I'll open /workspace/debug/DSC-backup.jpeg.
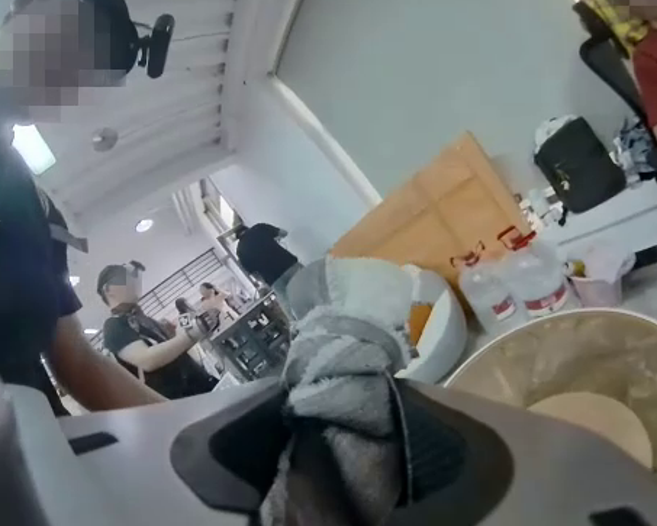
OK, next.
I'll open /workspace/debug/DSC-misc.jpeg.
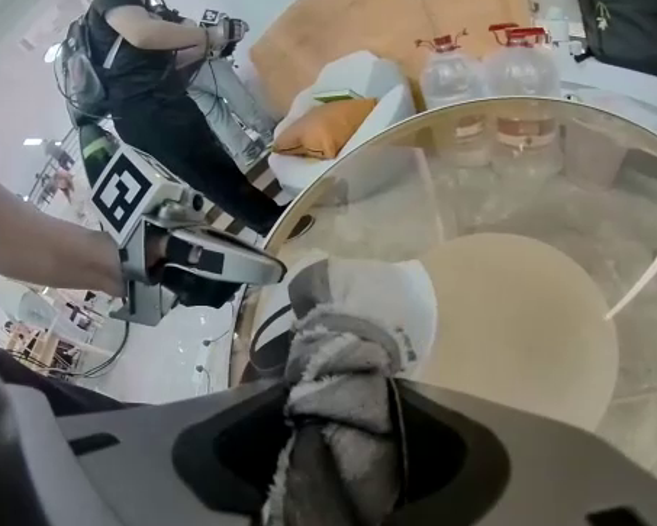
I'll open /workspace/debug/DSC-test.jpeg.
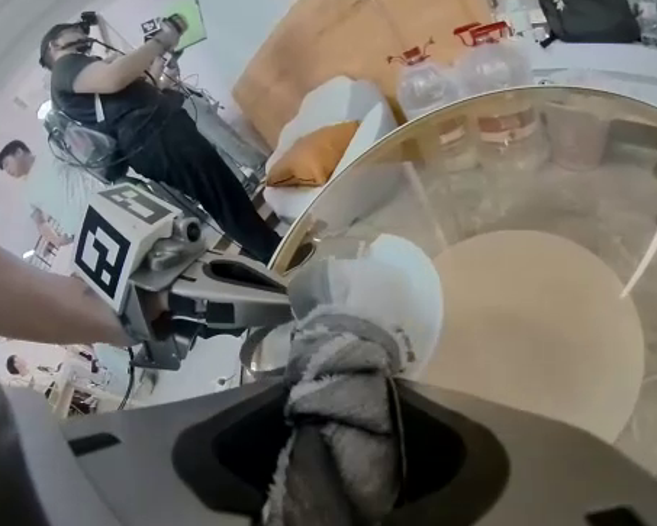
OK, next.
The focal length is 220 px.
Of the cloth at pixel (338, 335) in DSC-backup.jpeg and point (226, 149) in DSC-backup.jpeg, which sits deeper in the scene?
Point (226, 149) in DSC-backup.jpeg.
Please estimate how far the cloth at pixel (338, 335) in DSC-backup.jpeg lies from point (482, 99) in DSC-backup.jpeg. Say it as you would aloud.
One hundred fifty centimetres.
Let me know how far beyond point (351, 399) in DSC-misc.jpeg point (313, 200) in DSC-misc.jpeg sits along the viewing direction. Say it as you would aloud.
Twenty-seven centimetres.
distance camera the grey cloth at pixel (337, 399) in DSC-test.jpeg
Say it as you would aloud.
Seven centimetres.
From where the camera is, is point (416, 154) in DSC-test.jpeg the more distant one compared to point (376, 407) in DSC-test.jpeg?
Yep.
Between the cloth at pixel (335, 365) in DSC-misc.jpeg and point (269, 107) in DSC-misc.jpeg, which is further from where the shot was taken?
Point (269, 107) in DSC-misc.jpeg.
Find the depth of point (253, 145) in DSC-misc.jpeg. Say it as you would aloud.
One hundred seventy-nine centimetres.
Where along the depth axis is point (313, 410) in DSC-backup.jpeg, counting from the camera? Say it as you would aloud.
Seven centimetres.
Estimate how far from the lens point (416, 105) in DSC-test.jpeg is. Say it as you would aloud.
Seventy centimetres.
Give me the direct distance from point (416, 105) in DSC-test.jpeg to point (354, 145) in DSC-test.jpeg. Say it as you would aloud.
Thirty-two centimetres.
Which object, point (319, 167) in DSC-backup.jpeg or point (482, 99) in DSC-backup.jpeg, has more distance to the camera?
Point (319, 167) in DSC-backup.jpeg.
